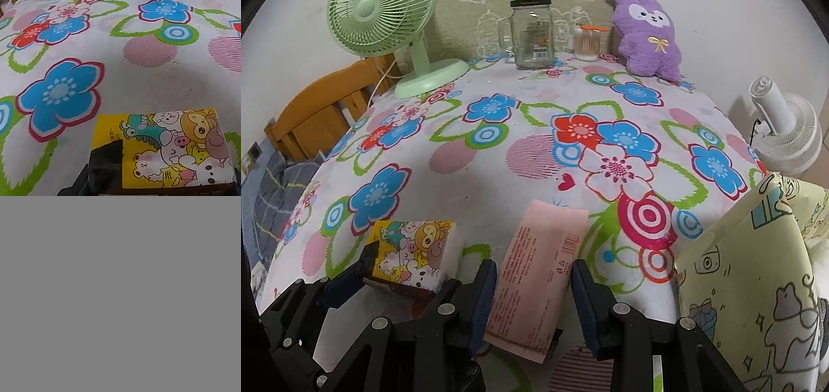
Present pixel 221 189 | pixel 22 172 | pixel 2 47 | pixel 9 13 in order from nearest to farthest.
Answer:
1. pixel 221 189
2. pixel 22 172
3. pixel 2 47
4. pixel 9 13

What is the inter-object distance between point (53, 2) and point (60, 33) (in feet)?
0.471

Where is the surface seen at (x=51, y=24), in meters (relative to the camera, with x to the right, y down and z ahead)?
(-0.103, -0.107, 0.287)

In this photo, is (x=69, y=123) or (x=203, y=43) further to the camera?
(x=203, y=43)

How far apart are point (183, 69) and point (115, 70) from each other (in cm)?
6.1

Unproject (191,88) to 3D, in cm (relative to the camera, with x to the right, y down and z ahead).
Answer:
(5.7, -0.8, 16.5)

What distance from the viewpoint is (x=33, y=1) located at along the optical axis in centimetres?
38.8

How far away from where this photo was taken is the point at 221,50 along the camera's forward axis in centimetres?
19.5

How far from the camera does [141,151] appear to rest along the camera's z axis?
10.5 centimetres

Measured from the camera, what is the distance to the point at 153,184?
0.304 ft

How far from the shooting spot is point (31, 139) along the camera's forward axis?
0.506 ft

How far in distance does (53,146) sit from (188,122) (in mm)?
96

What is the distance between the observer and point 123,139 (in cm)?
11.0

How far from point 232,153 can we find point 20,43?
281 mm

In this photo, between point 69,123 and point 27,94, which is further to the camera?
point 27,94

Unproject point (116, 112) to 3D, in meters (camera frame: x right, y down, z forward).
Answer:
(-0.003, 0.011, 0.159)

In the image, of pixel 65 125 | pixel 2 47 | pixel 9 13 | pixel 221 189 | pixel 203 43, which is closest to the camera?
pixel 221 189

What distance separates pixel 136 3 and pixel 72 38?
0.115 metres

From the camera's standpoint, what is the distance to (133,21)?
0.833 feet

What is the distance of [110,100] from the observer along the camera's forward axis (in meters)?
0.168

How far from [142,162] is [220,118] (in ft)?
0.248

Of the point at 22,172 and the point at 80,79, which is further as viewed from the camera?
the point at 80,79

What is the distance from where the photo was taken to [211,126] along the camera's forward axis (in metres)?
0.106
